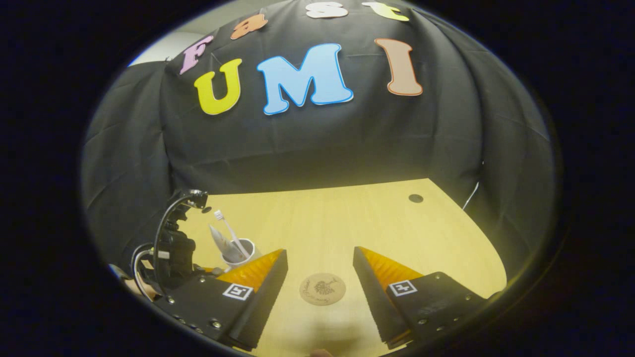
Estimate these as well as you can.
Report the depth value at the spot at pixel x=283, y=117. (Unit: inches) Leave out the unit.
22.8
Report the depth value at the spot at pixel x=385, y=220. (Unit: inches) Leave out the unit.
16.8
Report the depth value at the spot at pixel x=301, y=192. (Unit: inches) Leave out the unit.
26.1
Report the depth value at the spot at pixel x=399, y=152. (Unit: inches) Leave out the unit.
22.2
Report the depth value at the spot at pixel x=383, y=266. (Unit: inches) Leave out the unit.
3.9
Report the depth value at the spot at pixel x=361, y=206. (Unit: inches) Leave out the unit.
20.3
